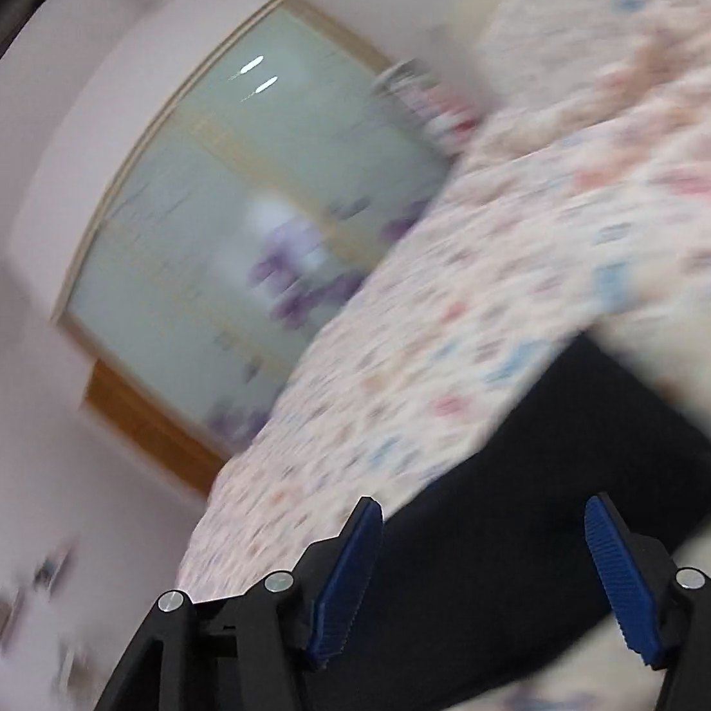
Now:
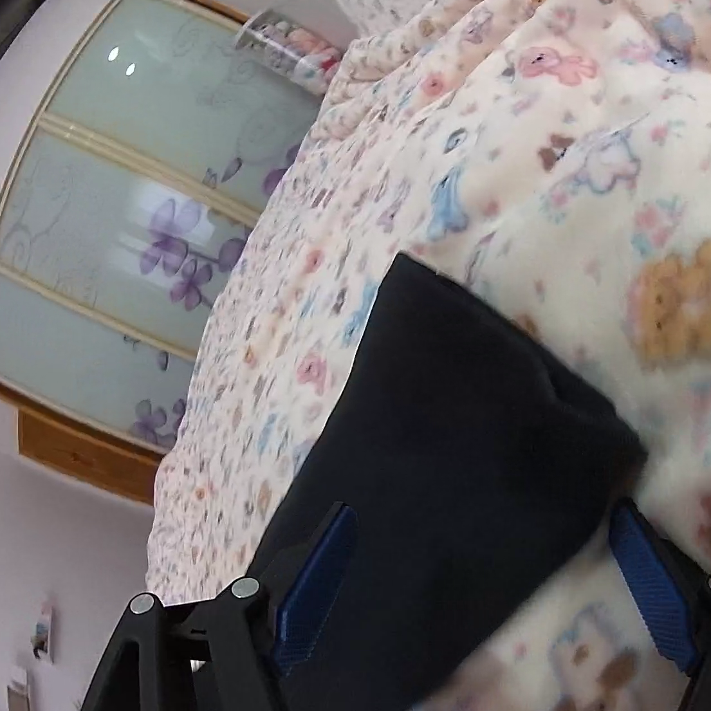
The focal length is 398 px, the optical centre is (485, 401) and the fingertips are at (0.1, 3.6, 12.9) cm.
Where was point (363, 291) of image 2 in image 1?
[517, 347]
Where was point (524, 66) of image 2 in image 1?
[678, 182]
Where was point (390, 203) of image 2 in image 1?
[549, 276]
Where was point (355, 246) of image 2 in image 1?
[507, 306]
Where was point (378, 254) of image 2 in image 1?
[536, 318]
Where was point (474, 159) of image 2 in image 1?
[642, 254]
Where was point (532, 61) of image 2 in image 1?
[685, 179]
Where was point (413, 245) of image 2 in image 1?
[578, 319]
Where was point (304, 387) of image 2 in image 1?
[439, 418]
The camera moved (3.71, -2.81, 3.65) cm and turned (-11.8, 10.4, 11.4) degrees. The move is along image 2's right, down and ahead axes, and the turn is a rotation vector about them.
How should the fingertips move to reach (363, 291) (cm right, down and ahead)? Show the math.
In image 1: (517, 347)
Lens distortion: too large to triangulate
Depth ≈ 24.3 cm
Right of the camera ≈ -7.9 cm
Down from the camera ≈ -7.2 cm
Offset = (right, down, depth) − fingertips = (-7.9, -7.2, 24.3) − (0.1, 3.6, 12.9) = (-8.0, -10.8, 11.4) cm
Between the fingers? no
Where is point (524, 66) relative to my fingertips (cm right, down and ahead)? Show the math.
In image 1: (678, 182)
Lens distortion: too large to triangulate
Depth ≈ 17.4 cm
Right of the camera ≈ 2.3 cm
Down from the camera ≈ -20.1 cm
Offset = (right, down, depth) − fingertips = (2.3, -20.1, 17.4) − (0.1, 3.6, 12.9) = (2.2, -23.7, 4.5) cm
Between the fingers? no
